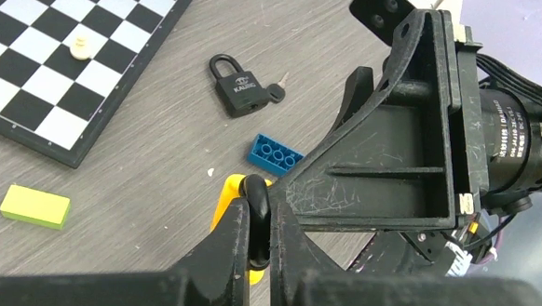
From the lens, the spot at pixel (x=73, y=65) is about 0.424 m away.
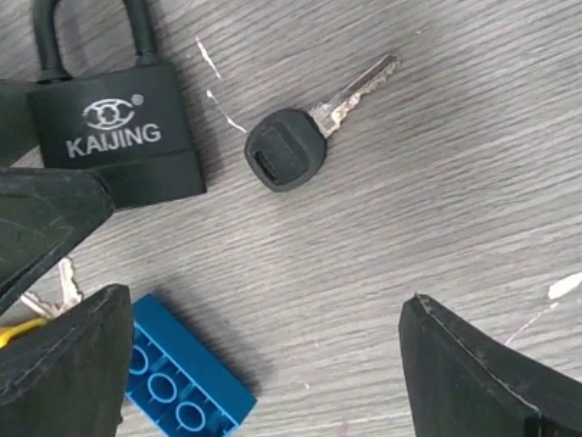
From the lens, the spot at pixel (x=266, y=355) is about 0.251 m away.
